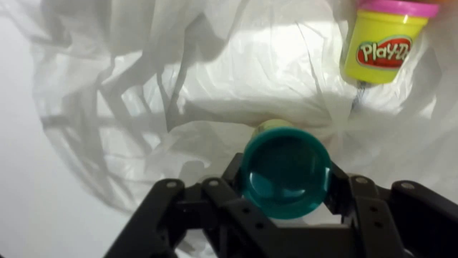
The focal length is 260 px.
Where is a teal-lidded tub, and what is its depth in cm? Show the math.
Position in the image: (286, 163)
Edge pixels: (244, 150), (326, 195)
Apparent size = sqrt((326 - 244)^2 + (195 - 150)^2) = 94 px
Actual size ≈ 5.0 cm
Depth = focal length * actual size / apparent size = 260 * 5.0 / 94 = 13.8 cm
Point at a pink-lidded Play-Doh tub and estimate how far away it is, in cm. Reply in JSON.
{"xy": [384, 44], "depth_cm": 18.1}
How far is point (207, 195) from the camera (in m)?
0.114
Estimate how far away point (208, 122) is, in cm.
26.3
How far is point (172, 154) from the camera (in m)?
0.278
